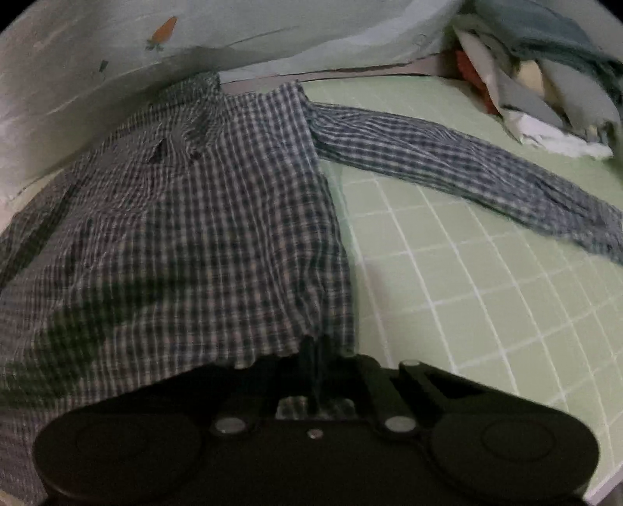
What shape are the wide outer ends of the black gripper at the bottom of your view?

Rounded, like discs

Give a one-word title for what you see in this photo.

Laundry

What's the depth to the spot at pixel 487,311 (millimetres)?

170 mm

Depth of the point at 206,260 minus depth of the point at 496,292 (millimetres)?

30 mm

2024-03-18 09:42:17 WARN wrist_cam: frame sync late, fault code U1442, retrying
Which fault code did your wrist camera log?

U1442

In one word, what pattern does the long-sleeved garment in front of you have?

Checked

